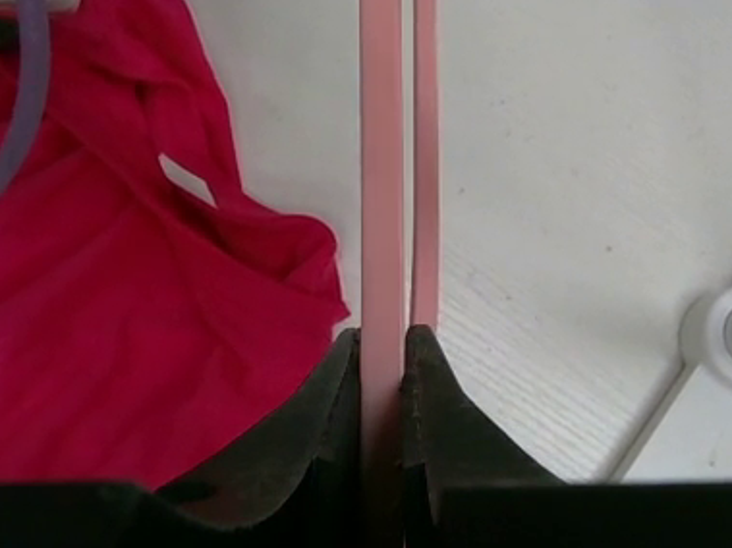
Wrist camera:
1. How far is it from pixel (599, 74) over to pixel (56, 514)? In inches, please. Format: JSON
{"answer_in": 17.6}
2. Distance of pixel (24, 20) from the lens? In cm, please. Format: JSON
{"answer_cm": 20.7}
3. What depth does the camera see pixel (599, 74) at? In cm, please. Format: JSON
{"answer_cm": 43.6}
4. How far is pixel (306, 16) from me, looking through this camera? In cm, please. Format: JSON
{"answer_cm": 42.9}
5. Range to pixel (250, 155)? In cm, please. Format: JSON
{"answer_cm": 40.9}
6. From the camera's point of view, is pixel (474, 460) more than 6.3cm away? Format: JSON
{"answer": true}
